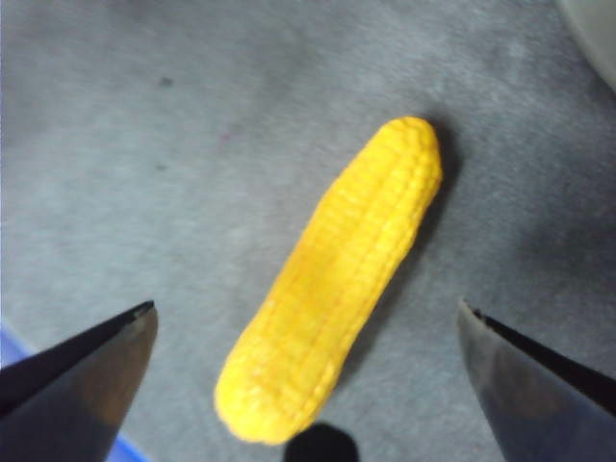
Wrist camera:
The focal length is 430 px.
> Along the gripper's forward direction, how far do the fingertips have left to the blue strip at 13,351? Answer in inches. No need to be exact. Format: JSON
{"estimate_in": 3}
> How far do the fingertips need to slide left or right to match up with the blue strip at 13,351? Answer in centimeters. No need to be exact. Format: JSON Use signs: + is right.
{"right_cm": -16}
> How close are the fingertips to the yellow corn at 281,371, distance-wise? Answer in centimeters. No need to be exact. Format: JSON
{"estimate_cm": 4}
